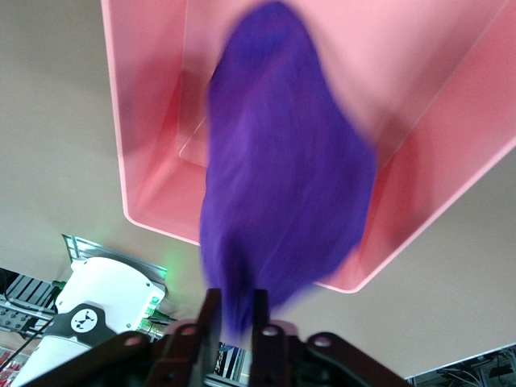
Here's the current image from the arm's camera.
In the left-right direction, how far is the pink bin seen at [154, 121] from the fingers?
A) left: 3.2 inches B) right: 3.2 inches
A
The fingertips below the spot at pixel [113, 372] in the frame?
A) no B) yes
A
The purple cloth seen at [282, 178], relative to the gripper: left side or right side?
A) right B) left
A
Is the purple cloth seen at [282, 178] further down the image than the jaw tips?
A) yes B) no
B
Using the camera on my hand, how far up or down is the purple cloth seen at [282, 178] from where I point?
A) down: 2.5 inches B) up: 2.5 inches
B
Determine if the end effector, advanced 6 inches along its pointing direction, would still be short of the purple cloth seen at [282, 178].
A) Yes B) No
B
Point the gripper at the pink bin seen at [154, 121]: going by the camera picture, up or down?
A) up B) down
A
